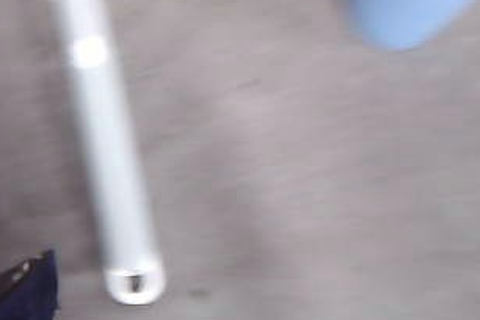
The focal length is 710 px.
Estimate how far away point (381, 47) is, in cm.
42.9
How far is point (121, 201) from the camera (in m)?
0.33
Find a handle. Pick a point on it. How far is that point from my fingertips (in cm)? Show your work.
Where the fingertips would meet: at (298, 273), depth: about 13.3 cm
Handle: at (132, 262), depth: about 32.4 cm
Forward = object depth - fingertip depth = 32.4 - 13.3 = 19.1 cm
Right of the fingertips: about -7.5 cm
Down from the fingertips: about 3.4 cm
Distance = sqrt(forward^2 + right^2 + down^2) = sqrt(19.1^2 + (-7.5)^2 + 3.4^2) = 20.8 cm
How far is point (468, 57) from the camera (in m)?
0.45
